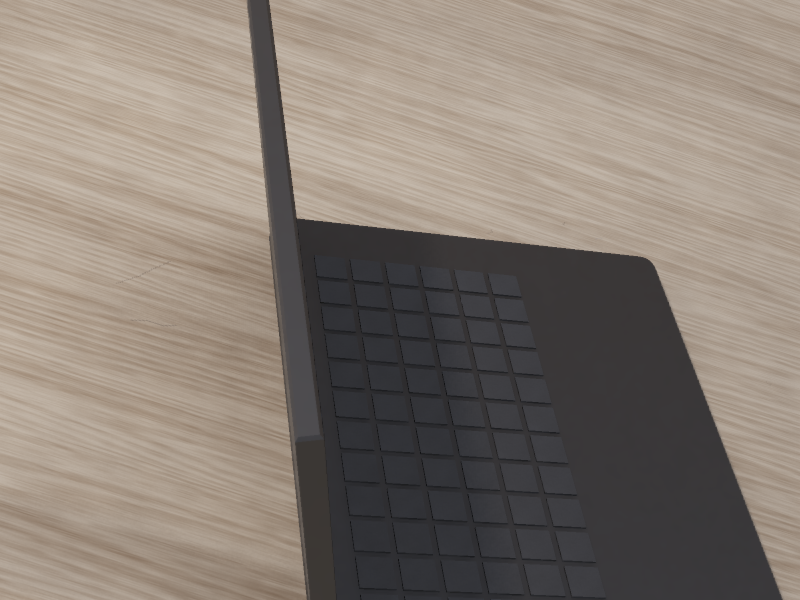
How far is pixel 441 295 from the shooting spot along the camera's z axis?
0.748m

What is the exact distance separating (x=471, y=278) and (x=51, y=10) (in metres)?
0.313

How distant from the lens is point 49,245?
0.719m

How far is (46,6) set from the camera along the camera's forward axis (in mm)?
869

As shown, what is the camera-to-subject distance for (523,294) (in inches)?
30.21

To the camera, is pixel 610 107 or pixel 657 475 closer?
pixel 657 475

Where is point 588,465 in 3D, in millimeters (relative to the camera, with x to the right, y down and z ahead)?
(90, 79, 687)

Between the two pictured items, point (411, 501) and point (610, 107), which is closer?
point (411, 501)

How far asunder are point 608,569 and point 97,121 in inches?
14.75

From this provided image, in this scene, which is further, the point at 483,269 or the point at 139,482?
the point at 483,269

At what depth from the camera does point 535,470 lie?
2.215ft

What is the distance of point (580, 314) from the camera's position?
0.767 m

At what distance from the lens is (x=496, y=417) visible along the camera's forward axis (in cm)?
69.3

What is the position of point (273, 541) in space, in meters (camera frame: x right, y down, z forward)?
(-0.054, 0.104, 0.621)

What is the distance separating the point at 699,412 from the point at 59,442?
31.8 centimetres

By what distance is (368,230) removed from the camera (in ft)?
2.536

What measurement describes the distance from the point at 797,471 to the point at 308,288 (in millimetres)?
267
